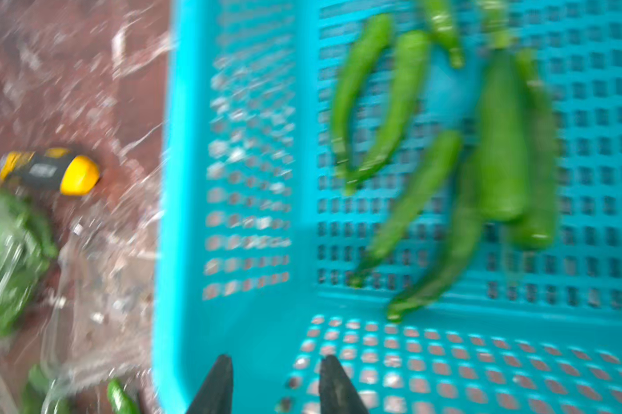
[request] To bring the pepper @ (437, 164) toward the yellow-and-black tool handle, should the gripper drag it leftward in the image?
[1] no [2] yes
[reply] [2] yes
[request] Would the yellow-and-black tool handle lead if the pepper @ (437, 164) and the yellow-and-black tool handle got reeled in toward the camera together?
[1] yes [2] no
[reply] [2] no
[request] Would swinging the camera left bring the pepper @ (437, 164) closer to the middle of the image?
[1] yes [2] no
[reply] [2] no
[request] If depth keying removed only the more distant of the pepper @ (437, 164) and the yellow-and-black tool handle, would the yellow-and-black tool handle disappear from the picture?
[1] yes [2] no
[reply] [1] yes
